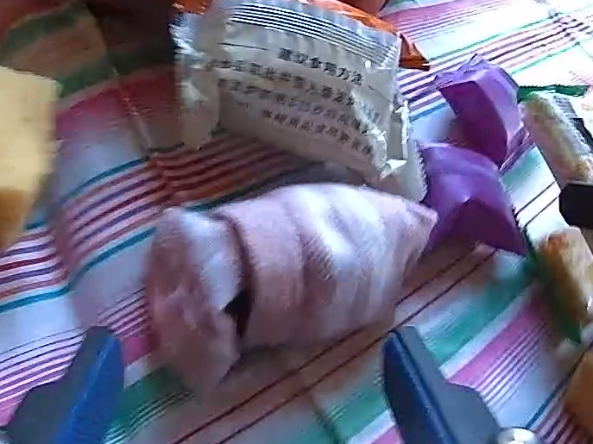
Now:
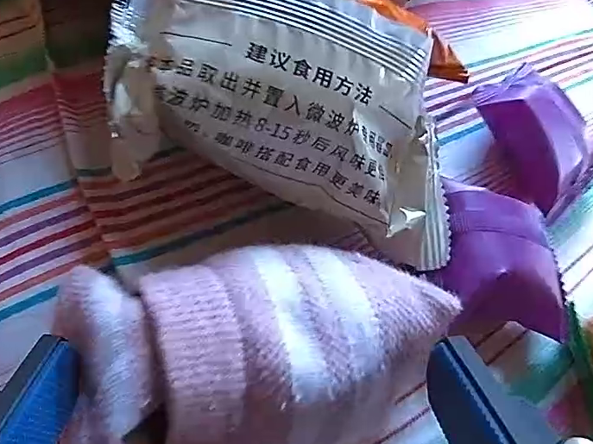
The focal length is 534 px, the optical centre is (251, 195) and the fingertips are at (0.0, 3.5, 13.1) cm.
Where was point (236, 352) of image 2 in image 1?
[295, 243]
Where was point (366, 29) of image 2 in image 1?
[355, 35]
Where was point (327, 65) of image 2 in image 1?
[332, 60]
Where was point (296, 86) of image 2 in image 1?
[313, 75]
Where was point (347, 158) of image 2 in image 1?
[349, 122]
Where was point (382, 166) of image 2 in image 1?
[373, 128]
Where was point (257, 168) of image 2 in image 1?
[289, 133]
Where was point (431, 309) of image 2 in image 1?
[417, 218]
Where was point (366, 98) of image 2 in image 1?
[359, 81]
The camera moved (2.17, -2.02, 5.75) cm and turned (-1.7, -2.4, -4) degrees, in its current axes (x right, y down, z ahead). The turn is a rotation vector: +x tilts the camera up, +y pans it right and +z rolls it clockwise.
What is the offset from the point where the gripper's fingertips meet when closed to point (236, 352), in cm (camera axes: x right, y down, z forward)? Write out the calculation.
Match in image 1: (295, 243)
Lens distortion: small
With the camera's turn undone = (295, 243) rotated by (1.7, 2.4, 4) degrees = (315, 231)
Parallax in y = 231 − 352 = -121 px
Pixels from centre = 231 − 195 = 36 px
Depth = (focal length × move down − pixels from centre × move ahead) / parallax = (534 × (-2.02) − 36 × 5.75) / (-121) = (-1078.68 − 207) / (-121) = -1285.68 / (-121) = 10.6 cm
Right of the camera ≈ -0.3 cm
Down from the camera ≈ 3.3 cm
From the fingertips = (right, down, depth) − fingertips = (-0.3, 3.3, 10.6) − (0.0, 3.5, 13.1) = (-0.3, -0.2, -2.5) cm
Between the fingers? yes
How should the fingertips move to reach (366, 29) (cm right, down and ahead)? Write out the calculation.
Match in image 1: (355, 35)
Lens distortion: too large to triangulate
Depth by eye ≈ 13.0 cm
Right of the camera ≈ 2.9 cm
Down from the camera ≈ -4.3 cm
From the fingertips = (right, down, depth) − fingertips = (2.9, -4.3, 13.0) − (0.0, 3.5, 13.1) = (2.9, -7.8, -0.1) cm
Between the fingers? no
